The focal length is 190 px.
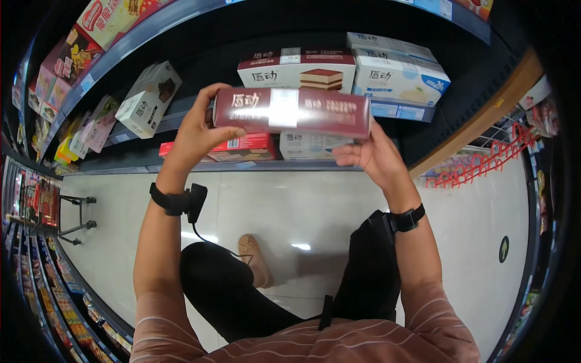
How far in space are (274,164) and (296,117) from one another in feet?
1.455

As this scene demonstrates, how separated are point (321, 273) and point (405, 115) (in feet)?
2.211

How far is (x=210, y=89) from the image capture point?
24.4cm

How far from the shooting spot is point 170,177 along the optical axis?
248 millimetres

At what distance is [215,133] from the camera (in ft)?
0.853

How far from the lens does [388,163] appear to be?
0.267 m

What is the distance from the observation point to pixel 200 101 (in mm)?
246

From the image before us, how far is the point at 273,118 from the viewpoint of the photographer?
251 mm

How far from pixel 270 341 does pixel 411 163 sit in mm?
708

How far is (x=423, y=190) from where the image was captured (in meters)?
0.712

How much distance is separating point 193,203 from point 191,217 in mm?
35

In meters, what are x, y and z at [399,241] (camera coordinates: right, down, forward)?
(0.230, 0.117, 0.290)

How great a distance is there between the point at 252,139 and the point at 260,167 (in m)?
0.156

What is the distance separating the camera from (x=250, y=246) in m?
0.724

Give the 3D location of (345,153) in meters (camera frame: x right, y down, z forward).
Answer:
(0.121, -0.050, 0.327)

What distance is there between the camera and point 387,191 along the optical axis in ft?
0.952

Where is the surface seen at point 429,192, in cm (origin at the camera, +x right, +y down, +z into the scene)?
(75.2, 6.3, 70.8)
